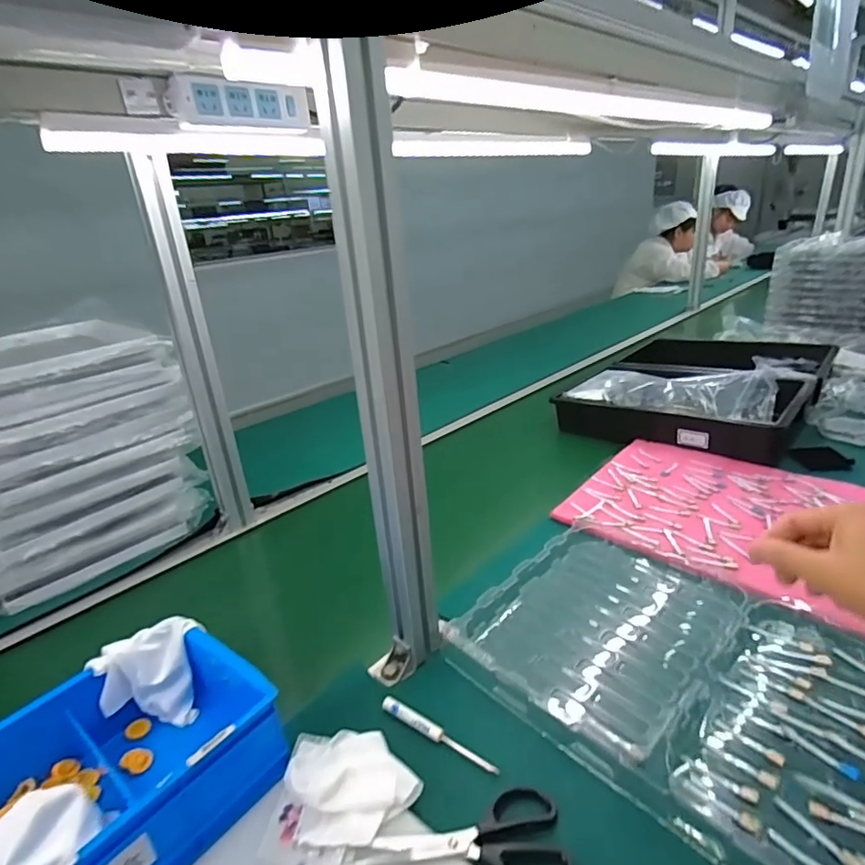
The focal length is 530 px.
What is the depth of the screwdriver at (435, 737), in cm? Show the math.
Opposite edges: (382, 700), (498, 773)
Real span across the view ≈ 13.2 cm
Span in the image = √((498 - 382)² + (773 - 700)²) = 137 px
Depth = focal length · real span / span in the image = 530 · 13.2 / 137 = 51.1 cm
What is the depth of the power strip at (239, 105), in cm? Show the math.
Opposite edges: (168, 96), (309, 111)
Real span across the view ≈ 18.5 cm
Span in the image = √((309 - 168)² + (111 - 96)²) = 142 px
Depth = focal length · real span / span in the image = 530 · 18.5 / 142 = 69.0 cm
